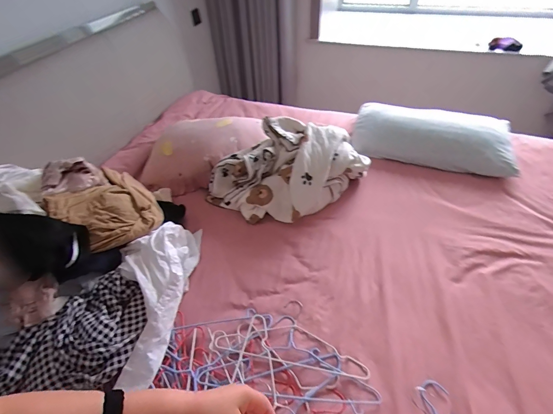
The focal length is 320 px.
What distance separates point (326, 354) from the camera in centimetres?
84.4

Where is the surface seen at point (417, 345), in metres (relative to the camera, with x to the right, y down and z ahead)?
(0.381, 0.373, 0.850)

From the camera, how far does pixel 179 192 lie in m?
1.321

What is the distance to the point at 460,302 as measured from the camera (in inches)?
36.44

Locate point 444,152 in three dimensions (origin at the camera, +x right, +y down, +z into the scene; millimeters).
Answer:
(736, -237, 1380)

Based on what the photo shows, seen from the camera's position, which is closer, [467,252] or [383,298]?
[383,298]

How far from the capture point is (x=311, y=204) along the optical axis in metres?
1.134

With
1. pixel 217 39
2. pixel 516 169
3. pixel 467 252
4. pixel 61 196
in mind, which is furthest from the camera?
pixel 217 39

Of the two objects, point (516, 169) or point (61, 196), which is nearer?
point (61, 196)

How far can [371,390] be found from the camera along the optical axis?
2.504ft

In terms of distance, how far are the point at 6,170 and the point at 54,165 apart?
20.3cm

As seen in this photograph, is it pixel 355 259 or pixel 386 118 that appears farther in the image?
pixel 386 118

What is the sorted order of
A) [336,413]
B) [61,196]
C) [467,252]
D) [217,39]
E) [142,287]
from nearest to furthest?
[336,413]
[142,287]
[61,196]
[467,252]
[217,39]

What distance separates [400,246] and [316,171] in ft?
1.268

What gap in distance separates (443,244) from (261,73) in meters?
1.911

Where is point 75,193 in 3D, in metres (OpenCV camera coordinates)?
(-0.618, -0.040, 0.971)

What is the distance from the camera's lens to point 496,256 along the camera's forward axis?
3.401 feet

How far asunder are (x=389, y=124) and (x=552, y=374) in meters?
1.051

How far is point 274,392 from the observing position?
0.746m

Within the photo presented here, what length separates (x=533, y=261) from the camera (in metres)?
1.019

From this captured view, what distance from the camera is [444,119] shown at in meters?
1.448

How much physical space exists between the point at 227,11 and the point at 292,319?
80.10 inches

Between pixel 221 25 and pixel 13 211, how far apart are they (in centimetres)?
186.1
